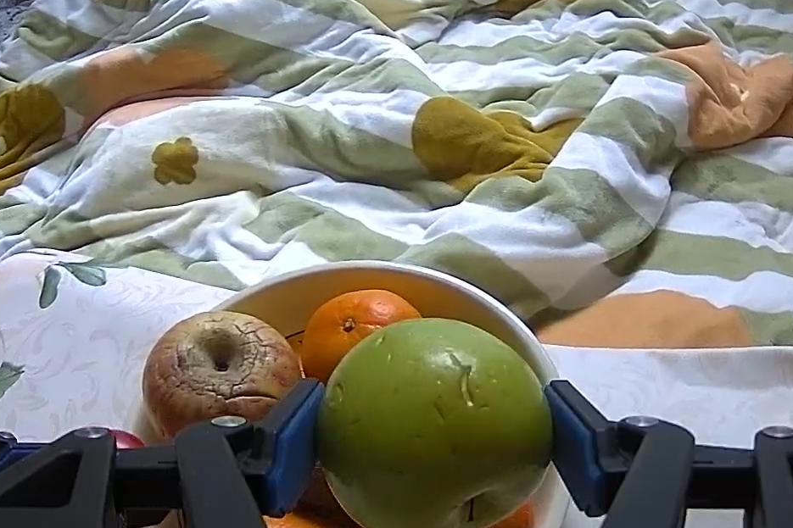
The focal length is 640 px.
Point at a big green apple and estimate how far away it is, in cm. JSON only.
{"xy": [432, 419], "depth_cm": 11.1}
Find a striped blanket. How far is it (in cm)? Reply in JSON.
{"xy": [655, 158], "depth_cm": 62.5}
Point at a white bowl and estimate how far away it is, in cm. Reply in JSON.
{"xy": [287, 300], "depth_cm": 30.8}
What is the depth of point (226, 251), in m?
0.64
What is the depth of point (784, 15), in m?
0.87
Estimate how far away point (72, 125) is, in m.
0.85
